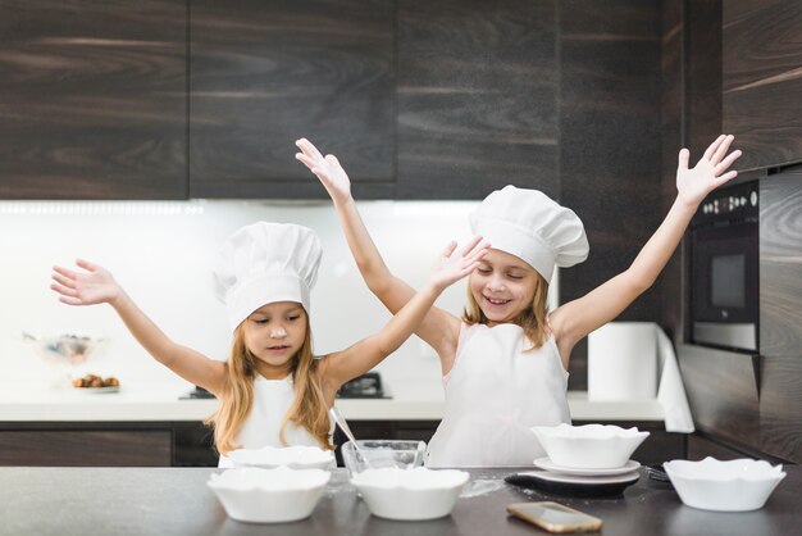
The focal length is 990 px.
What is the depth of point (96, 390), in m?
3.082
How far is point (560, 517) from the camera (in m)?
1.183
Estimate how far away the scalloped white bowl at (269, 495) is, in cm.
118.8
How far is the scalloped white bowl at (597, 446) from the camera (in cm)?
137.8
